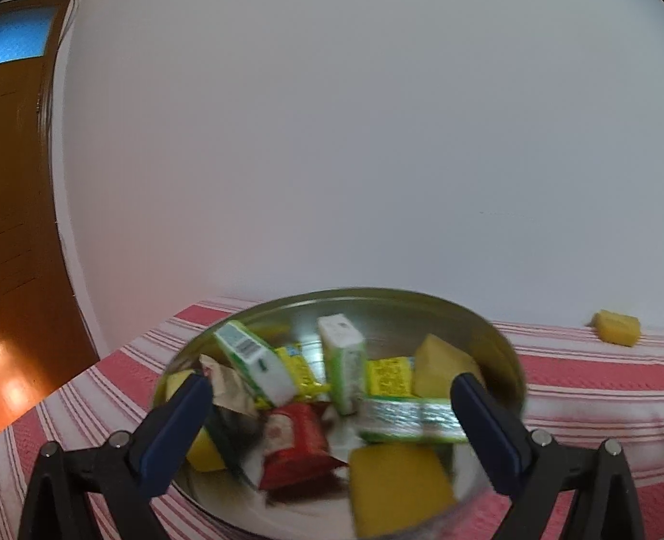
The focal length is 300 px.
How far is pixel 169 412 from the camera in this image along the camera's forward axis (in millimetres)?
76

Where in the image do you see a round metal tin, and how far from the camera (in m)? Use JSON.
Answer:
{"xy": [503, 349], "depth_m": 0.189}

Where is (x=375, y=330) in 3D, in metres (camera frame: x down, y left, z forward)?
(0.060, -0.044, 0.288)

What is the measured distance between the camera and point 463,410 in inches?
3.59

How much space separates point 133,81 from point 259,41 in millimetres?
421

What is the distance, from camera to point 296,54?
34.2 cm

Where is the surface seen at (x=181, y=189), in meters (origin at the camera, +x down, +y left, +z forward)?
(-0.166, 0.300, 0.520)

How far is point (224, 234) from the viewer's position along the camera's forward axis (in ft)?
1.652

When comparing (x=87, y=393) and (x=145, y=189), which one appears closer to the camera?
(x=87, y=393)

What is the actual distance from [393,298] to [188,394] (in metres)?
0.229

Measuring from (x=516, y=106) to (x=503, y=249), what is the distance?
0.179 m

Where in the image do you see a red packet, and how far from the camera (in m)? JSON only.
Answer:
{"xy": [296, 445], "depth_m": 0.166}

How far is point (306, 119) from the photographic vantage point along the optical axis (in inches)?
14.76

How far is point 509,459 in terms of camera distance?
5.9cm

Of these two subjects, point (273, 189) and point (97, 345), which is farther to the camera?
point (97, 345)

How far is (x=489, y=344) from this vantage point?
0.205 meters

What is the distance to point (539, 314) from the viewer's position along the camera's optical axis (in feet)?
1.028

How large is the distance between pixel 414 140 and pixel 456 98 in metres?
0.078

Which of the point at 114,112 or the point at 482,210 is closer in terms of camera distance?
the point at 482,210
